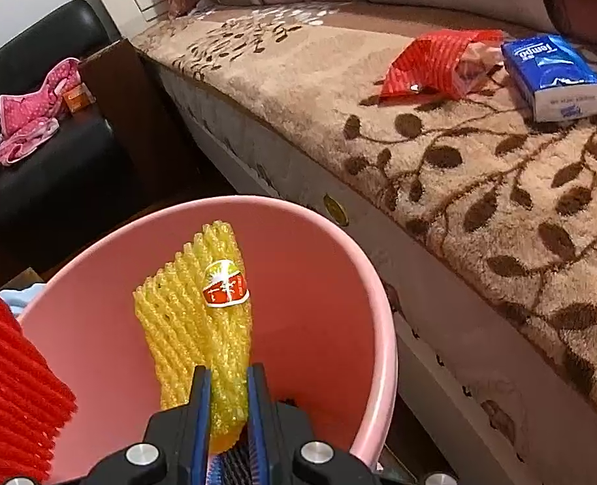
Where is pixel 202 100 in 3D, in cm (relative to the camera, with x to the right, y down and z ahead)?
(-17.7, -28.0, 73.3)

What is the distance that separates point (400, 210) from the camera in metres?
0.255

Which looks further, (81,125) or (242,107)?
(81,125)

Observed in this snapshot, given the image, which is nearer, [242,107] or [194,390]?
[194,390]

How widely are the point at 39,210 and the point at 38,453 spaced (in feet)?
4.052

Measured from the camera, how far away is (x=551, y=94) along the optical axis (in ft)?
0.653

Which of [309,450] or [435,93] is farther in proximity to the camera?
[435,93]

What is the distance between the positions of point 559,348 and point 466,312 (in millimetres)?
92

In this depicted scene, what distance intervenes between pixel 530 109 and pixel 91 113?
4.383ft

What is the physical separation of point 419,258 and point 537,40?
0.618 ft

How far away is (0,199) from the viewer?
3.374ft

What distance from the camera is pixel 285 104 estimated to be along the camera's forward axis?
385 mm

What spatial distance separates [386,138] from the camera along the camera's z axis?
0.277 m

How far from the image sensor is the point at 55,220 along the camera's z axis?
1147mm

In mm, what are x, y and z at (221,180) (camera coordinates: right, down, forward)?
(-238, -198, 1244)

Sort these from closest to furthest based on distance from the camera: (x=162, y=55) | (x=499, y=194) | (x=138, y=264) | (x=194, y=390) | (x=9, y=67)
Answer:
(x=194, y=390) → (x=499, y=194) → (x=138, y=264) → (x=162, y=55) → (x=9, y=67)

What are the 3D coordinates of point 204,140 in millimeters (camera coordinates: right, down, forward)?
(-247, -280, 1043)

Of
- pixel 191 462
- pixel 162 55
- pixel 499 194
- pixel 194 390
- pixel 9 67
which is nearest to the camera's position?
pixel 191 462

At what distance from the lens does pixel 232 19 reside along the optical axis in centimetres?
80.0

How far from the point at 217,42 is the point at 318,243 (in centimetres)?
62.5

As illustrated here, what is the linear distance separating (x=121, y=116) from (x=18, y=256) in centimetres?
61.0

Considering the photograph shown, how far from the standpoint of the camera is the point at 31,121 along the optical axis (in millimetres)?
1177

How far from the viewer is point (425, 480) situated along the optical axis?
70 millimetres
